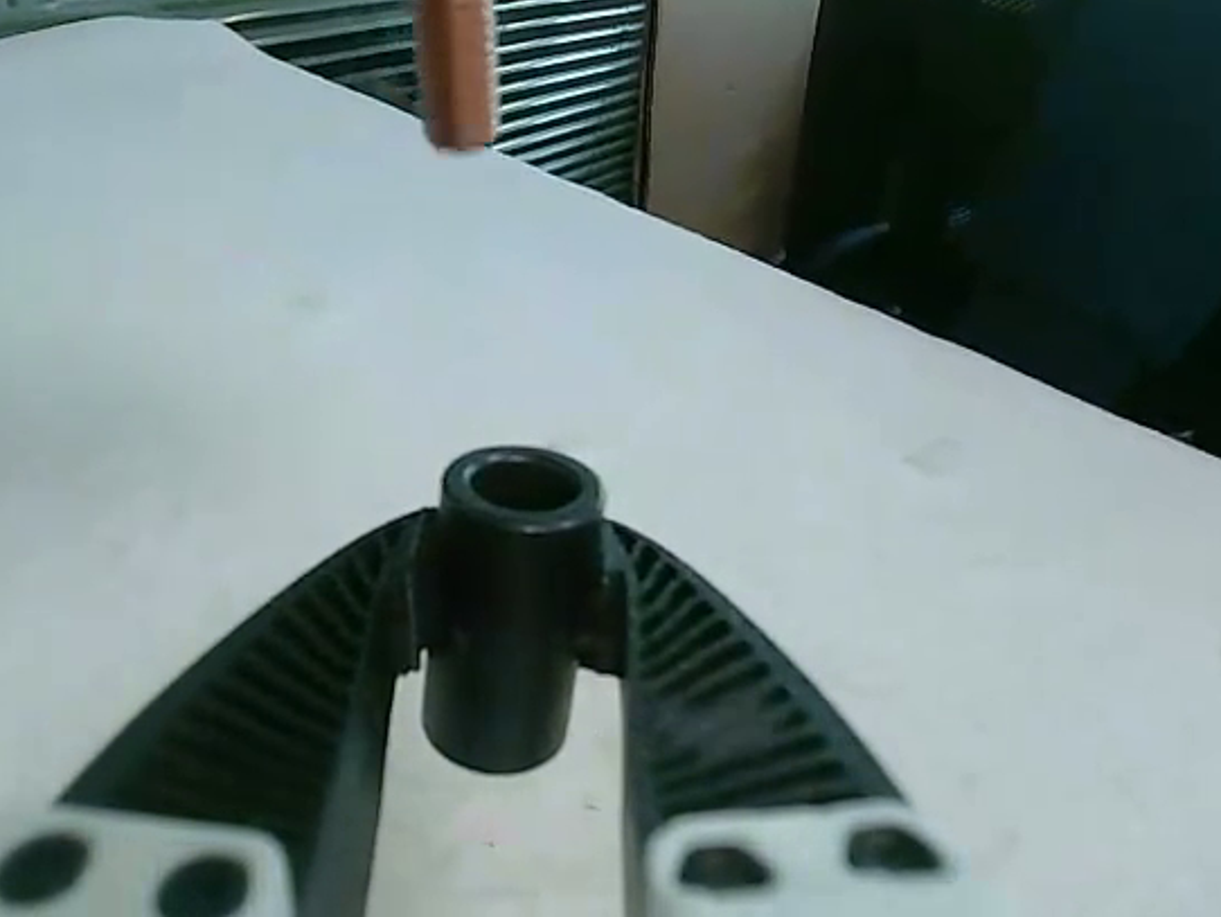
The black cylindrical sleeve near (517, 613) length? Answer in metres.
Probably 0.042 m.

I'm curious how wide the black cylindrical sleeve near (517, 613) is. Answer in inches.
The black cylindrical sleeve near (517, 613): about 0.7 in.

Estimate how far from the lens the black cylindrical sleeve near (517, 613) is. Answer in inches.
Depth: 4.7 in.

